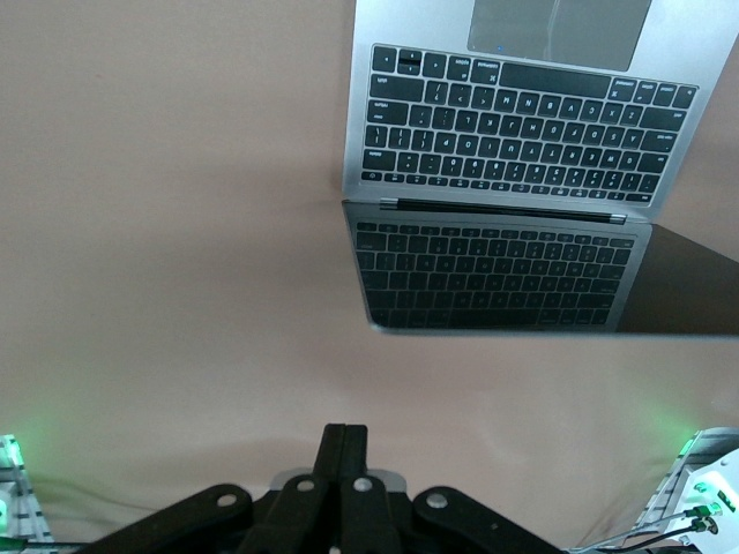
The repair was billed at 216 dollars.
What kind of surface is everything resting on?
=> It is a plain, smooth, pale beige-pink surface.
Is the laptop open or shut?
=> It is open.
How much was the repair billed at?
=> The repair was billed at 216 dollars.
Camera-to-spot at (247, 204) range? Give it in mm. A rough figure will do.
=> Estimated at 370 mm.
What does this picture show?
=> An open grey laptop with black keys sits upside down in view on a plain pale surface, with a black gripper at the bottom edge and green-lit devices in the lower corners.
Quick one: the spot at (183, 439) or the spot at (204, 125), which is farther out from the camera?
=> The spot at (183, 439).
Give me the range from the camera to the spot at (348, 372). Give it in mm. A rough figure will do.
=> 468 mm or so.
the laptop @ (520, 127) vs the spot at (395, 431), which is further away
=> That's the spot at (395, 431).
